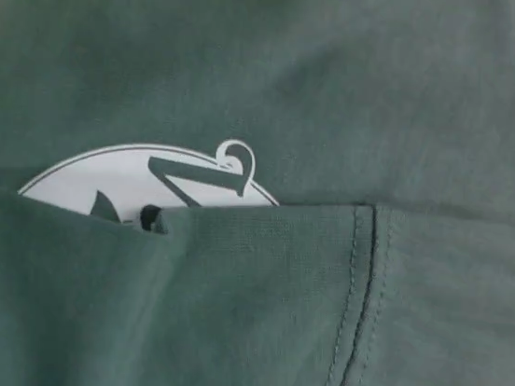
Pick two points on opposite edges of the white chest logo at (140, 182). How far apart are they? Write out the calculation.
Real span ≈ 5.0 cm
Edges: (29, 197), (254, 167)
Apparent span = sqrt((254 - 29)^2 + (197 - 167)^2) = 227 px
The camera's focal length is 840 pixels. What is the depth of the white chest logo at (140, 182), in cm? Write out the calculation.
Distance = focal length * real span / apparent span = 840 * 5.0 / 227 = 18.5 cm
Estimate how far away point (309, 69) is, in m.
0.181
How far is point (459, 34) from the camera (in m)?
0.178
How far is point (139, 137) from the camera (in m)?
0.184
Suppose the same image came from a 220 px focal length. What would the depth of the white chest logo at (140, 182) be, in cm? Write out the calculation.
Distance = focal length * real span / apparent span = 220 * 5.0 / 227 = 4.8 cm
